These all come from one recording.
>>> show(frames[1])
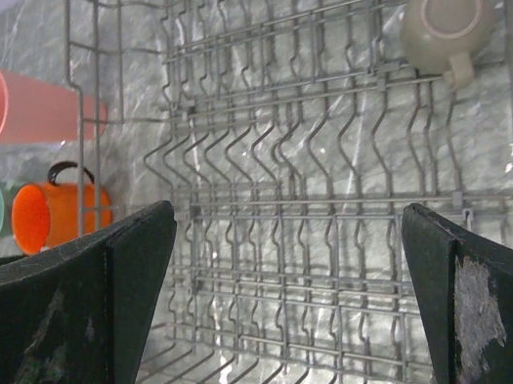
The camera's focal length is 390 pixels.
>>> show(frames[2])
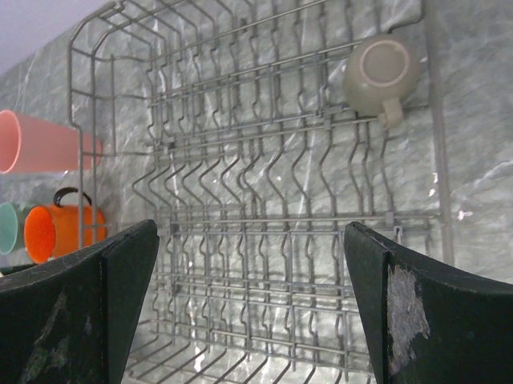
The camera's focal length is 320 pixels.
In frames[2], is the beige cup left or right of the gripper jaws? right
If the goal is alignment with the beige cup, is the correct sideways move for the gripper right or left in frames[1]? right
